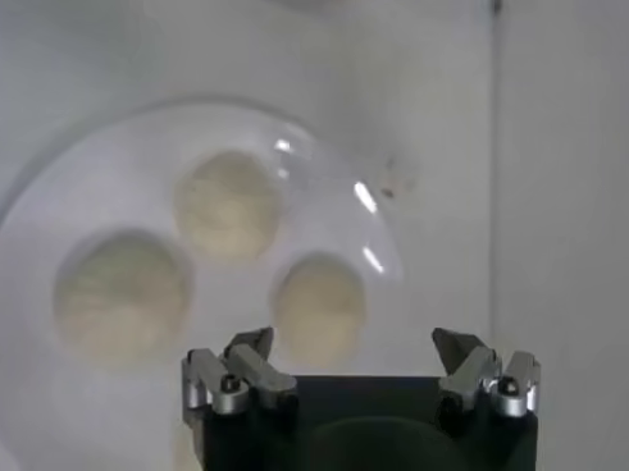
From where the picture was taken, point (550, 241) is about 41.8 cm away.
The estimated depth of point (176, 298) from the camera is 32.4 cm.
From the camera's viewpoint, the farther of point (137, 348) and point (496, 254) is point (496, 254).
